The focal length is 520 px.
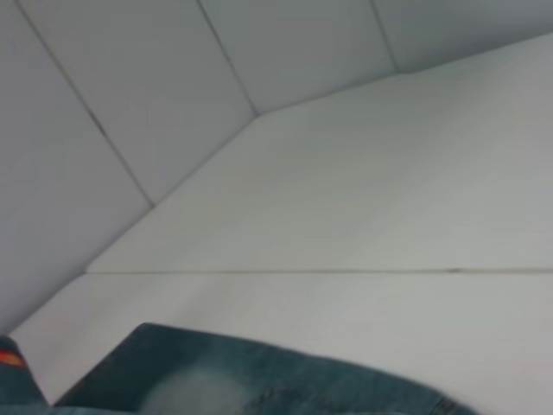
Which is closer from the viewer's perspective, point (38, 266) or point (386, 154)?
point (386, 154)

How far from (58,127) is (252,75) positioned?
1.483 feet

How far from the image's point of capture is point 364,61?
104.3cm

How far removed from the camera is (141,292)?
74.6cm

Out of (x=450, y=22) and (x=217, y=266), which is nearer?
(x=217, y=266)

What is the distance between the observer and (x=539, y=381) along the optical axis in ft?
1.12

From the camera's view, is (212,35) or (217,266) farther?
(212,35)

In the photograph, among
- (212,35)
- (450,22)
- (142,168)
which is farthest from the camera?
(212,35)

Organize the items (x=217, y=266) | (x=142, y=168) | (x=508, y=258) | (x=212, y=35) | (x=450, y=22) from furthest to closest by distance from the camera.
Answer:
(x=212, y=35) → (x=142, y=168) → (x=450, y=22) → (x=217, y=266) → (x=508, y=258)

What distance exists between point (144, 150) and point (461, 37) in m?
0.62

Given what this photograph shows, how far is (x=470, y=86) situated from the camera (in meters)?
0.82

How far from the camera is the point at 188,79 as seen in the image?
3.651ft

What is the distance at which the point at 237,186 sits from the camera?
3.067 ft

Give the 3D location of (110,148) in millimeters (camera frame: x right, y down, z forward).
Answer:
(-321, -113, 985)

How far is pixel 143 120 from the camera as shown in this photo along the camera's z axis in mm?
1035

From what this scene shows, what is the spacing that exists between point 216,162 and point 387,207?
1.892 feet

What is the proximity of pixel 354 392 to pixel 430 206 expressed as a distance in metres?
0.25

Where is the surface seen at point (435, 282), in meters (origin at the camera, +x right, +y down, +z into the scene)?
(0.137, 0.065, 0.468)

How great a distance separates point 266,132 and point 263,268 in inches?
21.81

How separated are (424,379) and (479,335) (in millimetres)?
55

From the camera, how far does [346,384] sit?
1.334 ft

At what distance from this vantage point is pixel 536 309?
39.1 centimetres

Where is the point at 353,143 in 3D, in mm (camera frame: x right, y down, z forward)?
(117, -105, 845)
